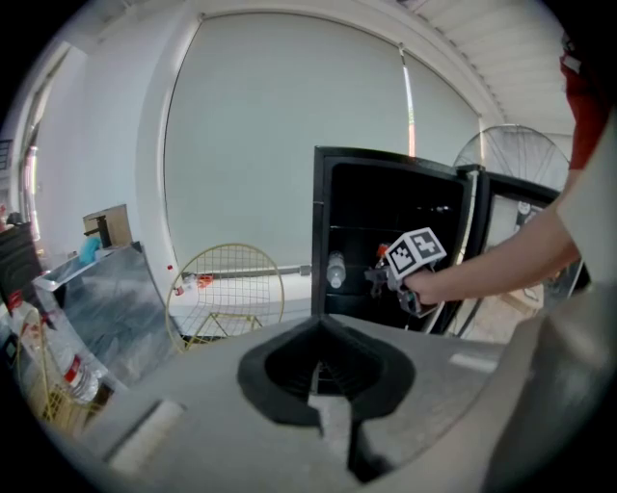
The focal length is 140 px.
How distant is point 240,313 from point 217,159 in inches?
34.44

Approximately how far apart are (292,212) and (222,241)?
460 mm

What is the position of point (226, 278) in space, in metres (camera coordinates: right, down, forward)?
(-0.602, 0.232, 0.902)

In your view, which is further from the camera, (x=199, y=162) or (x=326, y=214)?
(x=199, y=162)

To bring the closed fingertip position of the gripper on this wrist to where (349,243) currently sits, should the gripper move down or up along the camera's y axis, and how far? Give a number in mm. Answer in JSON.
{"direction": "up", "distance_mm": 62}

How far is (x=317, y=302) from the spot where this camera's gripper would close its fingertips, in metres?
0.254

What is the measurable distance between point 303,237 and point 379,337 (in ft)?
2.733

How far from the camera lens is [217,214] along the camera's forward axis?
733 millimetres

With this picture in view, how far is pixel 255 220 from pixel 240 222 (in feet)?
0.303

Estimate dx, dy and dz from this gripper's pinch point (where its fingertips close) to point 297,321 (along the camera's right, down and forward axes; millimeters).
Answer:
(-19, 0, -14)

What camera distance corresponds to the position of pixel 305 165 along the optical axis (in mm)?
746

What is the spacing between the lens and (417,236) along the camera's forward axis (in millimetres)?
248

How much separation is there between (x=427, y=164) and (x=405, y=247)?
18.1 centimetres

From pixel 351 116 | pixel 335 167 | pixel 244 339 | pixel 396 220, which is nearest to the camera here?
pixel 244 339

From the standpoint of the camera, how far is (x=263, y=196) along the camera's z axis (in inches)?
29.96

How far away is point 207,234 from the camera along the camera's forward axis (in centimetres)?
75.7

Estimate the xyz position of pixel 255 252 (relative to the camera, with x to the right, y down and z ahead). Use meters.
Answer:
(-0.360, 0.047, 0.874)

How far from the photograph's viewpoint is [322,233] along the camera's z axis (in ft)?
0.965

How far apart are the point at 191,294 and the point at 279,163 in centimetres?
93.9

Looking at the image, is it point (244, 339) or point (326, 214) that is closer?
point (244, 339)

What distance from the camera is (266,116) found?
60.7cm

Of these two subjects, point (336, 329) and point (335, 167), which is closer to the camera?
point (336, 329)

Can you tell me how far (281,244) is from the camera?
875 millimetres

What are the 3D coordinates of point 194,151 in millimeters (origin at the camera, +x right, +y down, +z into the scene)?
(-655, -516, 584)

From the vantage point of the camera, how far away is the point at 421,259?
0.733 feet

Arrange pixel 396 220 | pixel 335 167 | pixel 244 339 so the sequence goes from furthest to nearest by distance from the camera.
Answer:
pixel 396 220 → pixel 335 167 → pixel 244 339

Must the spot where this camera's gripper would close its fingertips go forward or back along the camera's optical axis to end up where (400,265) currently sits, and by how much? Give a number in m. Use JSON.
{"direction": "forward", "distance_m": 0.149}
